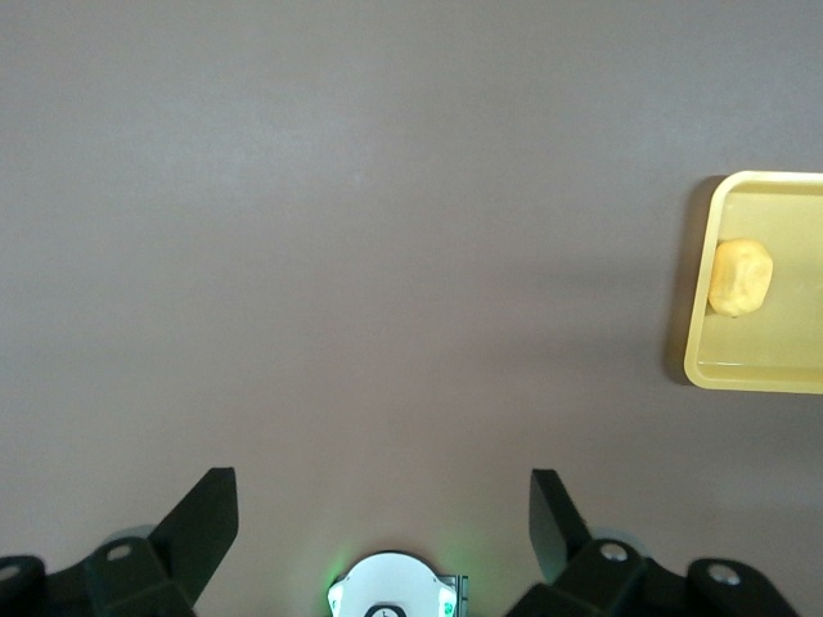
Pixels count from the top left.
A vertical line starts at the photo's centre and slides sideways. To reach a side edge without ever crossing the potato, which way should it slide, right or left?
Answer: left
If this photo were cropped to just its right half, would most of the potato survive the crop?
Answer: yes
